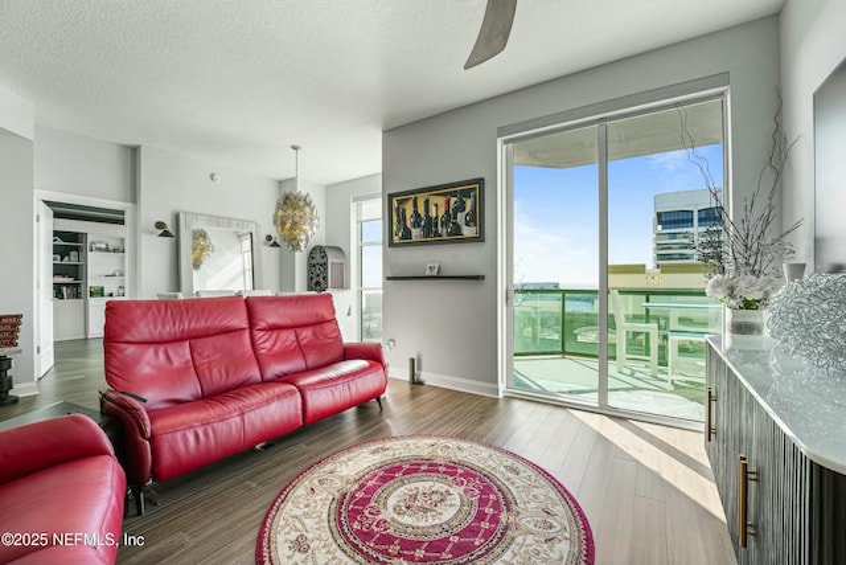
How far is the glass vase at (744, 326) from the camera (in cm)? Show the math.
Edges: (744, 309), (744, 350)
Physical span ≈ 21.4 cm
Span in pixels = 350 − 309 = 41 px
Focal length ≈ 370 px
Distance = focal length × physical span ÷ span in pixels = 370 × 21.4 ÷ 41 = 193.1 cm
